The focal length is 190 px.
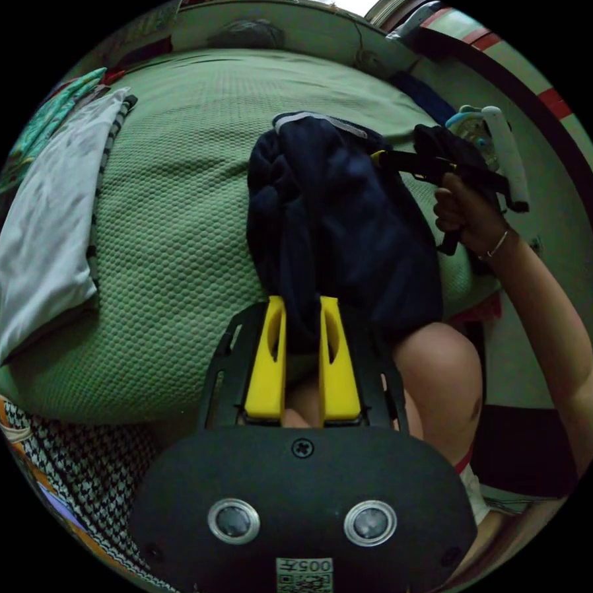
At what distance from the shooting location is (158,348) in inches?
6.22

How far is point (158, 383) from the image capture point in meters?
0.16

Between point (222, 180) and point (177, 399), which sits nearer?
point (177, 399)

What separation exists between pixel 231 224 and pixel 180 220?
6.1cm

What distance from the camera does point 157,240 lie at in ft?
0.55

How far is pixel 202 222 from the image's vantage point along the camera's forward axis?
0.616 ft

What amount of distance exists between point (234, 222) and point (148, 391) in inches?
8.52

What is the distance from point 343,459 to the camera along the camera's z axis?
0.04m

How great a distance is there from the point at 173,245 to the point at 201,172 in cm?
10.8

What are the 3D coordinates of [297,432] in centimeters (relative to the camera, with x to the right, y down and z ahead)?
(0.0, 4.2, 4.8)

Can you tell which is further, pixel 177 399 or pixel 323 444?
pixel 177 399

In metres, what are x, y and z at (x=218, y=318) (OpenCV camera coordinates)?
(-0.082, 0.022, 0.184)

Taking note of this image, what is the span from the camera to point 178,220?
7.06 inches

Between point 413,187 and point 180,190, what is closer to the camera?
point 180,190

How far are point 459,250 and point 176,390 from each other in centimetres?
56.4

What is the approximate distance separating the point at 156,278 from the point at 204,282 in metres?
0.05

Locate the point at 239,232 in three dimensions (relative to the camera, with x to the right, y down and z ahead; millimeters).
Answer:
(-65, -72, 199)

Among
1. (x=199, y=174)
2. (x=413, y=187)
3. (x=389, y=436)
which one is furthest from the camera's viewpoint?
(x=413, y=187)

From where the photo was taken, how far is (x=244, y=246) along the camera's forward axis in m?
0.20

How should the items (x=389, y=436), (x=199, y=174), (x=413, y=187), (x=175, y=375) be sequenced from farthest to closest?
(x=413, y=187) > (x=199, y=174) > (x=175, y=375) > (x=389, y=436)

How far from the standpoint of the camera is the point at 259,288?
0.658 feet

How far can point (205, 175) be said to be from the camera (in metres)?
0.20

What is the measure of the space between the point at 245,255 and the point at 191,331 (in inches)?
3.95
